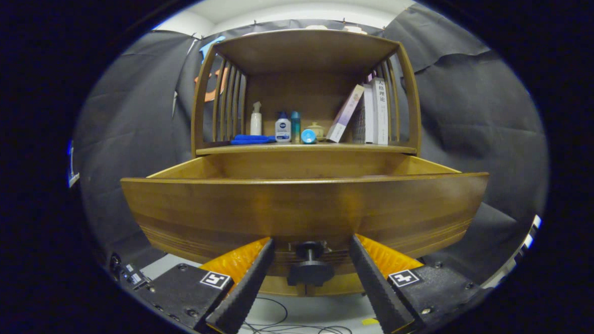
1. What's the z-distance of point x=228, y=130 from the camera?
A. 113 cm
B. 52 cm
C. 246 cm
B.
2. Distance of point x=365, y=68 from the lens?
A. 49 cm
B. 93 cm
A.
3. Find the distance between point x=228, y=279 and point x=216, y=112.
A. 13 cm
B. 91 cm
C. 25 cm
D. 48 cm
D.
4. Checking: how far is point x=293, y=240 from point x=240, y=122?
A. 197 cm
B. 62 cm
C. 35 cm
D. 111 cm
B.
